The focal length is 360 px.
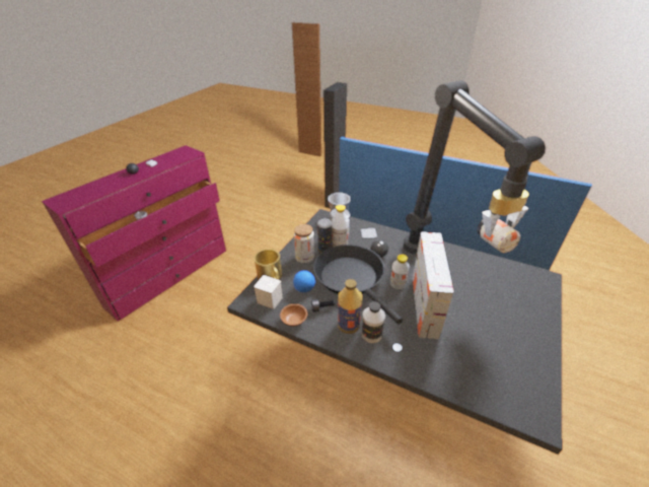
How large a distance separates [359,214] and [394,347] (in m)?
0.894

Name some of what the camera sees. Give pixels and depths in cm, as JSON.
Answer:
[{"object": "bowl", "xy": [293, 315], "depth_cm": 112.7}, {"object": "box", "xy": [431, 286], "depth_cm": 95.2}, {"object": "mug", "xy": [268, 259], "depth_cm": 127.5}, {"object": "jar", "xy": [303, 244], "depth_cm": 126.0}]

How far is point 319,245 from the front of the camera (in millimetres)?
1329

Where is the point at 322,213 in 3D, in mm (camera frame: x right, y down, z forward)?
(-7, -129, 1575)

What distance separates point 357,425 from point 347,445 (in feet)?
0.356

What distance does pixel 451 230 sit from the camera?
162.5 centimetres

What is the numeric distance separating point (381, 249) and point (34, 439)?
6.217 feet

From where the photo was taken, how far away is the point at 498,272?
1.273 m

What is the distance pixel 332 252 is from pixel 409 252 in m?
0.288

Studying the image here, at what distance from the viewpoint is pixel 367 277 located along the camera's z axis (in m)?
1.254

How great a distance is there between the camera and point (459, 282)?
4.055ft

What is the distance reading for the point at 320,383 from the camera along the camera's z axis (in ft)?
6.449

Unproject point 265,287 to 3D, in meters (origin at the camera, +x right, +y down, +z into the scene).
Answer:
(-0.183, 0.136, 1.122)

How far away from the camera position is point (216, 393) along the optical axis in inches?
75.85

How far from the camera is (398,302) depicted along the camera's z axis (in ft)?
3.829

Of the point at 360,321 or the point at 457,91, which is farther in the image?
the point at 360,321

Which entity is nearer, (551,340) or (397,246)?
(551,340)

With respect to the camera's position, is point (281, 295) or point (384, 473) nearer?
point (281, 295)
